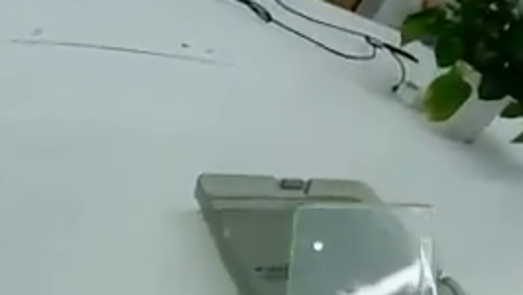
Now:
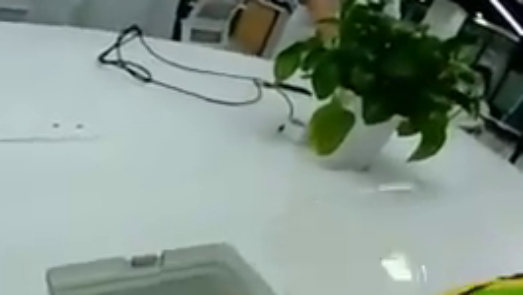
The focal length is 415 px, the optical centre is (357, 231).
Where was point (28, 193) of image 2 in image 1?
[161, 104]
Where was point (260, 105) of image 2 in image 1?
[374, 62]
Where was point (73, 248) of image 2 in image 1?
[211, 163]
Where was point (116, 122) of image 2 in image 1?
[243, 54]
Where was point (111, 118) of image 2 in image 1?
[237, 49]
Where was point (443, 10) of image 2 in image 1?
out of view
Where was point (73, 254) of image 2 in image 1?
[211, 168]
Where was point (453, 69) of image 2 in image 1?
out of view
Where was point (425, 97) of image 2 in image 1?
out of view
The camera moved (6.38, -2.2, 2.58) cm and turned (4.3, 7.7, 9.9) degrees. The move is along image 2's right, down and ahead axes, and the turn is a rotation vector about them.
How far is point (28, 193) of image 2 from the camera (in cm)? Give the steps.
In image 1: (161, 104)
Lens distortion: too large to triangulate
Depth by eye: about 29.8 cm
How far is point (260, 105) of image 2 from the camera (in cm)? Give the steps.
In image 1: (374, 62)
Lens distortion: too large to triangulate
Depth by eye: about 80.3 cm
